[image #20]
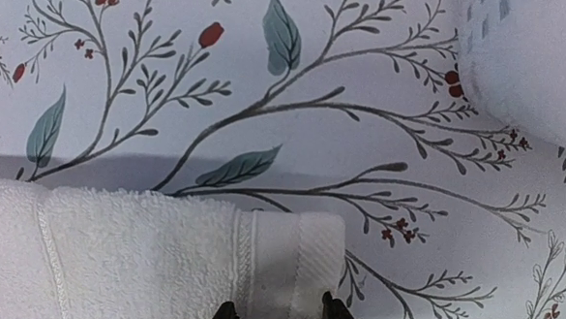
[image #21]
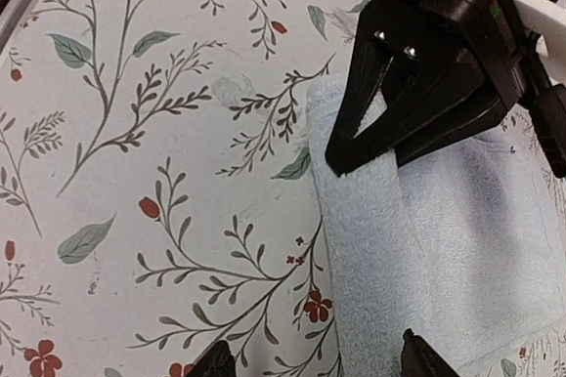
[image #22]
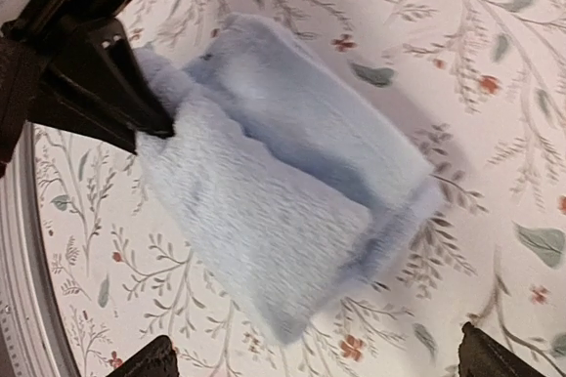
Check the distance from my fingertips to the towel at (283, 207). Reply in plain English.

5.8 centimeters.

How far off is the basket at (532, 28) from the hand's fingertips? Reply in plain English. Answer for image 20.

The basket at (532, 28) is 10.0 centimeters away.

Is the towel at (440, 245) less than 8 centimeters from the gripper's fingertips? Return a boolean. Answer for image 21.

false

